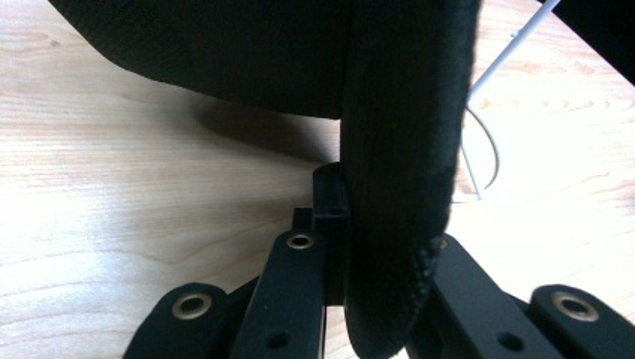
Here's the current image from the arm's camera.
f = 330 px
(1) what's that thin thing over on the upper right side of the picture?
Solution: it looks like a thin white cable or cord.
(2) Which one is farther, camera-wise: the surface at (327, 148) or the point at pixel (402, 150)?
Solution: the surface at (327, 148)
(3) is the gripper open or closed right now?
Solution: looks mostly closed, around something dark
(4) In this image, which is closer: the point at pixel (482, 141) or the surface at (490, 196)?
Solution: the surface at (490, 196)
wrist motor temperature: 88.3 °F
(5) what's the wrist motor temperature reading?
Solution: 88.3 °F
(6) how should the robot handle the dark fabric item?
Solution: grip it gently and lift slowly
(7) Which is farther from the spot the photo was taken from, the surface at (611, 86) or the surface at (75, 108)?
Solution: the surface at (611, 86)
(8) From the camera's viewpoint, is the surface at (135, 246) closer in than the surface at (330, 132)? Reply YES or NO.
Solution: YES
